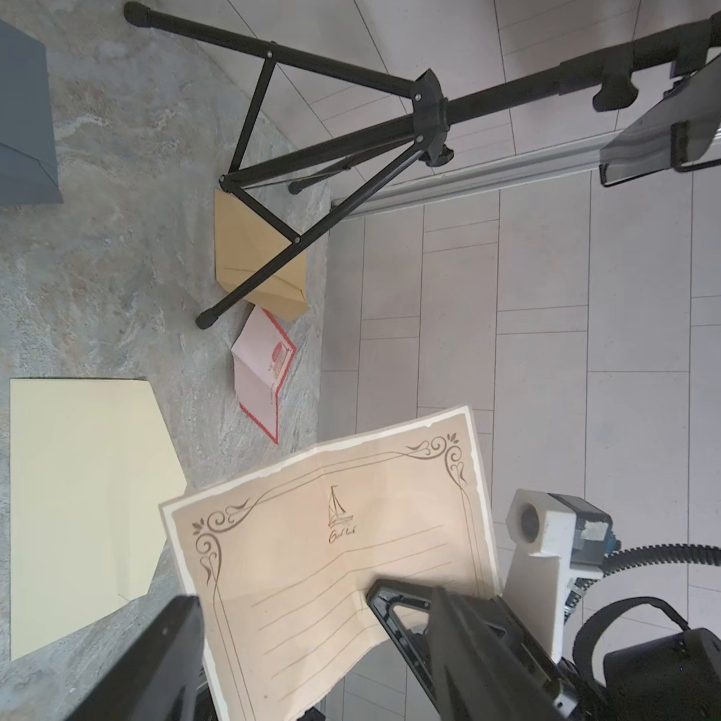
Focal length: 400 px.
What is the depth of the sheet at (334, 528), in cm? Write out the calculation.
Physical size ≈ 12.9 cm
Endpoints: (312, 448), (368, 651)
Size in the image = √((368 − 312)² + (651 − 448)²) = 211 px
Distance from the camera = focal length × physical size / size in the image = 400 × 12.9 / 211 = 24.5 cm
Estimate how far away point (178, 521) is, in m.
0.207
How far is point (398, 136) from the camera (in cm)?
39.7
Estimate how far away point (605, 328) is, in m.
0.606
